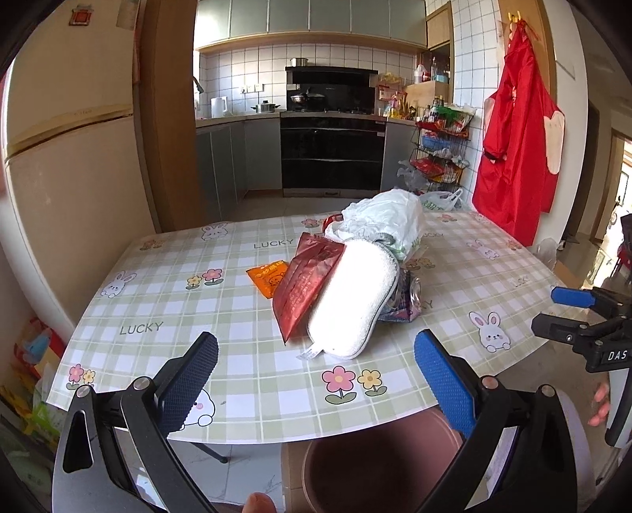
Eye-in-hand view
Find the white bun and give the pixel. Not in the image
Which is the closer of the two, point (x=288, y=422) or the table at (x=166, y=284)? Point (x=288, y=422)
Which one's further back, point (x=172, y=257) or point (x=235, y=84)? Point (x=235, y=84)
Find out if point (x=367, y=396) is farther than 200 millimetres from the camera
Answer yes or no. Yes
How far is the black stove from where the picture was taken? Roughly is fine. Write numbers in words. Two thousand twenty-six millimetres
